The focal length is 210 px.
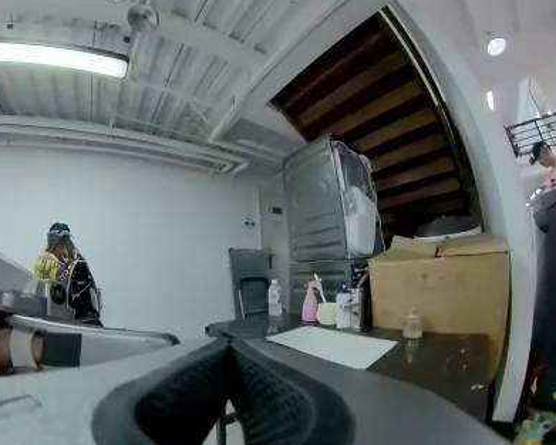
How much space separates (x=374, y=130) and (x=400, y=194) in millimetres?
875

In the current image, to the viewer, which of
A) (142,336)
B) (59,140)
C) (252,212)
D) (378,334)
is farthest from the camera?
(252,212)

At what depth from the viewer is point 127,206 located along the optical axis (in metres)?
2.095

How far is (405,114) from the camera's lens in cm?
184.3

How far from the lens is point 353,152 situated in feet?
5.335

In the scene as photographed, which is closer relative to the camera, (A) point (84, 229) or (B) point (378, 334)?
(B) point (378, 334)

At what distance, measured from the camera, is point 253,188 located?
3.467 meters

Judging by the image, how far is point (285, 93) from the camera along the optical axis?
6.774 feet

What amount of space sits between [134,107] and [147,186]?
0.964 meters

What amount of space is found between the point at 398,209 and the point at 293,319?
7.610 ft

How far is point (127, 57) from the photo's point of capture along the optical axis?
108.8 centimetres

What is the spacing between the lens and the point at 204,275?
255.7cm

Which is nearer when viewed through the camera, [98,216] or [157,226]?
[98,216]

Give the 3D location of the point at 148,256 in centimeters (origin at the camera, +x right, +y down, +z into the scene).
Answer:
(-146.6, 39.0, 214.5)

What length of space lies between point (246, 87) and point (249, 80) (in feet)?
0.229

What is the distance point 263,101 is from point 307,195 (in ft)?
3.619

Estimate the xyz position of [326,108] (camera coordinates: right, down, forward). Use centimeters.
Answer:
(49.9, -110.0, 200.6)

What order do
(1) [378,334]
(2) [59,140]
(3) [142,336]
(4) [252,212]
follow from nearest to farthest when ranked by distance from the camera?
(3) [142,336] → (1) [378,334] → (2) [59,140] → (4) [252,212]

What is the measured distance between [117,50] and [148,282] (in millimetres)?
2346

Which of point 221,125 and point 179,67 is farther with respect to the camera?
point 221,125

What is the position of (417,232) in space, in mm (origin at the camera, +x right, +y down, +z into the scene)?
(1113, 69, 1633)

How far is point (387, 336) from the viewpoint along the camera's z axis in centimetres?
73.6

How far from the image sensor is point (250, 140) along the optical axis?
8.510 feet
